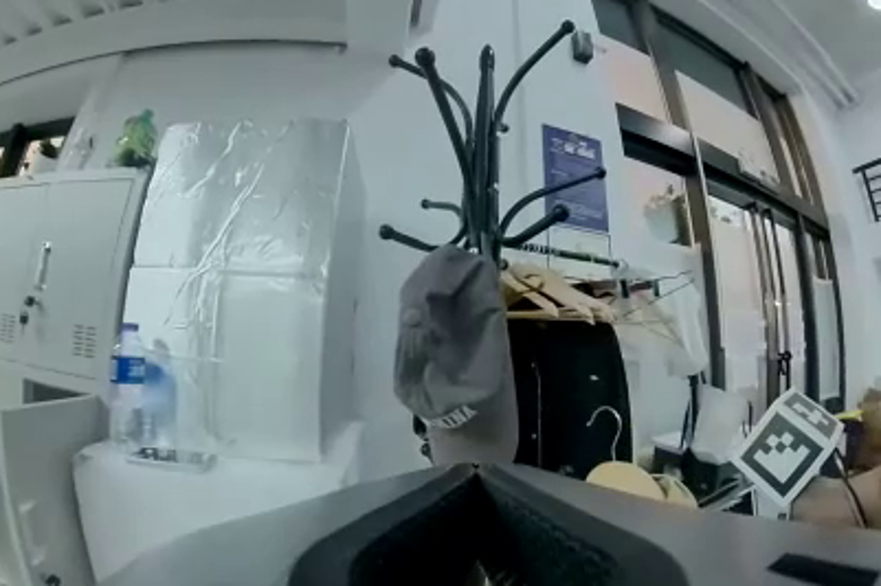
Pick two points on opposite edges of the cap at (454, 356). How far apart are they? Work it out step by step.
True span ≈ 12.3 cm
Edges: (395, 363), (509, 350)
Span in the image = sqrt((509 - 395)^2 + (363 - 350)^2) = 115 px
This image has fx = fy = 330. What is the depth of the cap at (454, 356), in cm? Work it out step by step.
Distance = focal length * true span / span in the image = 330 * 12.3 / 115 = 35.3 cm
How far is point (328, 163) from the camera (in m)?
0.594
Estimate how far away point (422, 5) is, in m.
1.104
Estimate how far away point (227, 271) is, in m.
0.531
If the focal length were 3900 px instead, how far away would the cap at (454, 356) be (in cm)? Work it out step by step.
Distance = focal length * true span / span in the image = 3900 * 12.3 / 115 = 417.1 cm
